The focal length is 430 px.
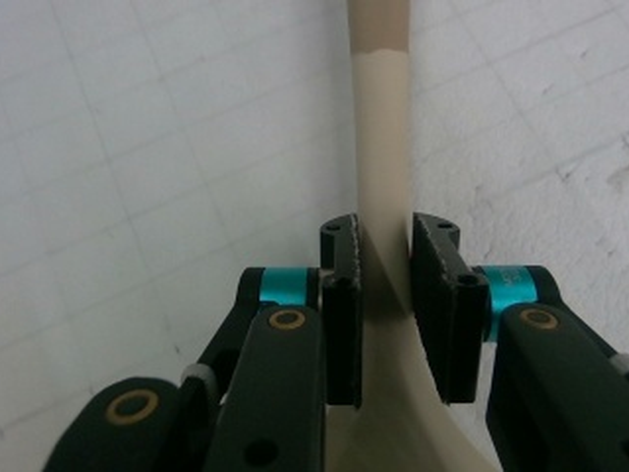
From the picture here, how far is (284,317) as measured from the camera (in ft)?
0.229

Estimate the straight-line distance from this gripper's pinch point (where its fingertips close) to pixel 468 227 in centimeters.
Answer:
3.0

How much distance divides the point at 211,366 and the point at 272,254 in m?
0.054

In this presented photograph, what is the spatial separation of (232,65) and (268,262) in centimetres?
6.4

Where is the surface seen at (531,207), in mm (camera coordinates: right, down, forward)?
(62, -8, 119)

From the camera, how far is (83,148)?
13.2 centimetres

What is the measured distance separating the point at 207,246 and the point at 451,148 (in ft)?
0.250

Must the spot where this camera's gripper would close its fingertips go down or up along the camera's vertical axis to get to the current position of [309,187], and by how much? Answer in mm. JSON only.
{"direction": "up", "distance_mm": 20}

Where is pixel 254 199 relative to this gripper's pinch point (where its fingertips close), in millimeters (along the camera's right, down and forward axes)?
(-33, -17, 13)

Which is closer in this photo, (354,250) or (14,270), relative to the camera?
(354,250)

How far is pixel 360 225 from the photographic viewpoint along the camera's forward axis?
0.328 feet

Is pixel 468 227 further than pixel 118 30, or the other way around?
pixel 118 30

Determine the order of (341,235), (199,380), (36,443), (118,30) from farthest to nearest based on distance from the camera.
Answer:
(118,30)
(36,443)
(341,235)
(199,380)

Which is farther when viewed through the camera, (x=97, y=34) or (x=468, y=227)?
(x=97, y=34)

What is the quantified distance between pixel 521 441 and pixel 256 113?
0.109 meters

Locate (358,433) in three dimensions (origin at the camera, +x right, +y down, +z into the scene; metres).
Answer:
(0.010, 0.042, 0.090)

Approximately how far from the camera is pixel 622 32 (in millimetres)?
130

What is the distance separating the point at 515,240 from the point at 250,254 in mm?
74

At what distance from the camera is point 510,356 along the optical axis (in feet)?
0.205

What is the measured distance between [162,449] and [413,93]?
0.378ft

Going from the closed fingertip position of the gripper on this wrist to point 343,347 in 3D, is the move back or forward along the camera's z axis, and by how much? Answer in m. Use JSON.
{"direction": "back", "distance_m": 0.037}

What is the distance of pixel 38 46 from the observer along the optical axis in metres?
0.141

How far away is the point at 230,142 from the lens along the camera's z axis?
12.9 centimetres

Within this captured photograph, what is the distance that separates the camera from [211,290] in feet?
0.390

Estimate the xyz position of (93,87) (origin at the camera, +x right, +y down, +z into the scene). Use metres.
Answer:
(-0.068, -0.046, 0.136)

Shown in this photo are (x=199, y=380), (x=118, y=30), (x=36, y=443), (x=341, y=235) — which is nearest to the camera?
(x=199, y=380)

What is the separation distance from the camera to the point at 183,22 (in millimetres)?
140
